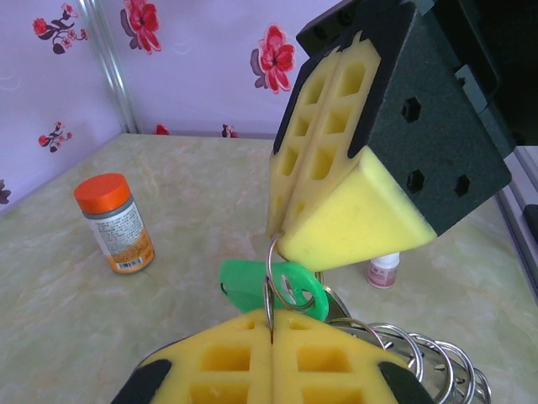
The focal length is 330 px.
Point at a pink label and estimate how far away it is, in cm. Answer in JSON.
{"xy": [382, 271], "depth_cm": 32.3}
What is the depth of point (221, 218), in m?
0.46
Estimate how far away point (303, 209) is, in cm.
9.3
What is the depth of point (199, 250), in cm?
40.7
